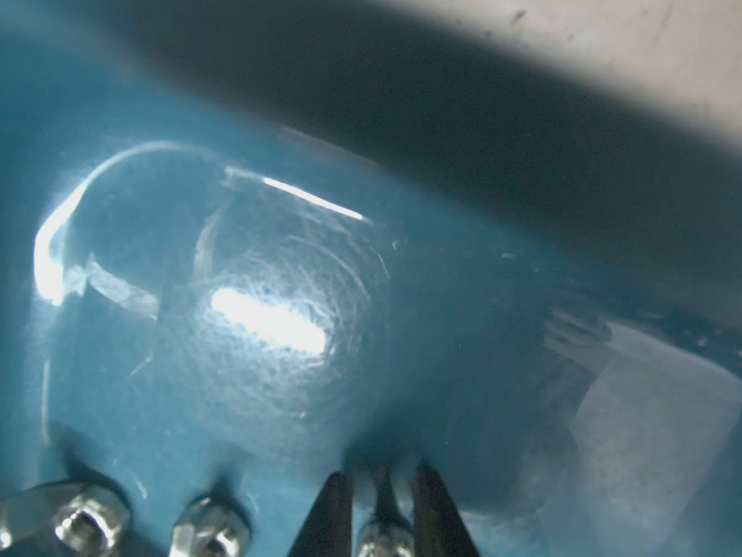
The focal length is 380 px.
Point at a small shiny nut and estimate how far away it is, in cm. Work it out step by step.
Pixel: (209, 540)
Opposite edges: (172, 533), (246, 549)
Size in pixels = sqrt((246 - 172)**2 + (549 - 533)**2) = 76 px
Physical size ~ 1.9 cm
Distance = focal length * physical size / size in pixels = 380 * 1.9 / 76 = 9.5 cm
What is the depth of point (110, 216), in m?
0.08
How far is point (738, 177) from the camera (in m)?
0.07
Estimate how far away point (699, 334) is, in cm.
7.6
